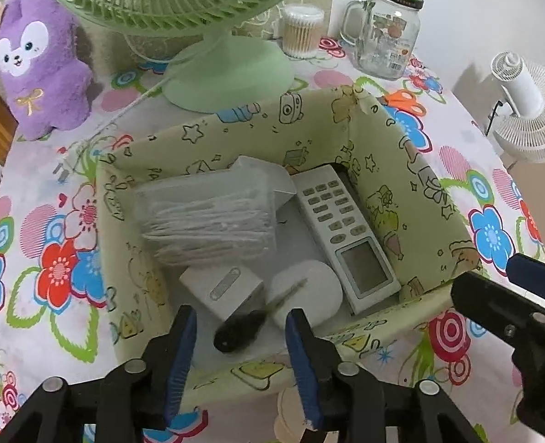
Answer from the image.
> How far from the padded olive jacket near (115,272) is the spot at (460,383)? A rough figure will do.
No padded olive jacket in view, so I can't say.
> How far into the scene is the spot at (382,415), counting from the camera? A rough figure will do.
~56 mm
> Tell me the distance between the spot at (328,251) and the flowered tabletop near (52,325). A rough figure will do.
~249 mm
> I want to know how far the remote control is from the camera. A rough figure will do.
~208 mm
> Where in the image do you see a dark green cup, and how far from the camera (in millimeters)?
No dark green cup in view, so I can't say.
> Are the camera and the spot at (414,432) more than 90 mm apart? (yes/no)
no
